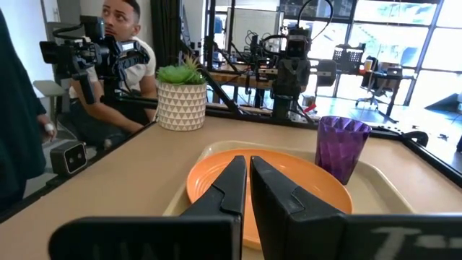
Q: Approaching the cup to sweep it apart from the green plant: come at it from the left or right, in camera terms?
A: Left
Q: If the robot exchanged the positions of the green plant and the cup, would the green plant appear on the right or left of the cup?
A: Right
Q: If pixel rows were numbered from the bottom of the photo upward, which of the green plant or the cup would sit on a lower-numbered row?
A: The cup
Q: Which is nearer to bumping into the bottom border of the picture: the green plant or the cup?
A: The cup
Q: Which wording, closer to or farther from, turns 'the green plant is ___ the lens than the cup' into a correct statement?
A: Farther from
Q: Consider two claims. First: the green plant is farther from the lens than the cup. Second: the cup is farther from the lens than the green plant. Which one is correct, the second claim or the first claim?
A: The first claim
